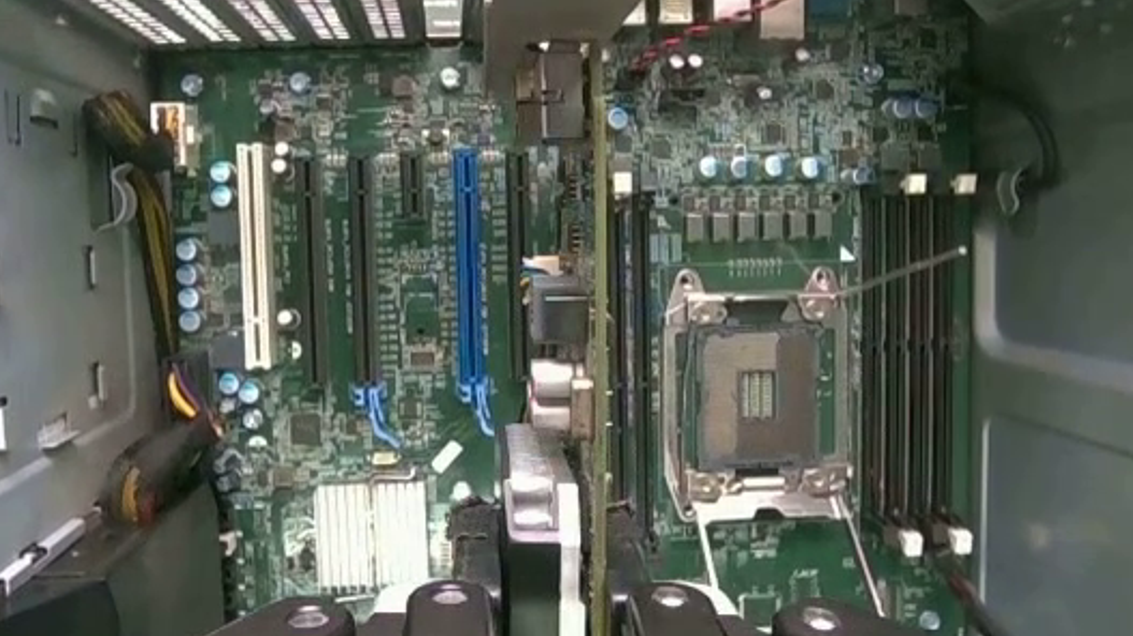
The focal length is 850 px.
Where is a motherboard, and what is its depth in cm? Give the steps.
Location: (388, 256)
Edge pixels: (181, 319), (965, 313)
Size in the image = sqrt((965 - 181)^2 + (319 - 313)^2) = 784 px
Physical size: about 31.7 cm
Depth = focal length * physical size / size in the image = 850 * 31.7 / 784 = 34.4 cm
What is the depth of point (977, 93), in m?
0.339
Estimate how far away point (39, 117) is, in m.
0.243
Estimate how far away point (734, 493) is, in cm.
33.9
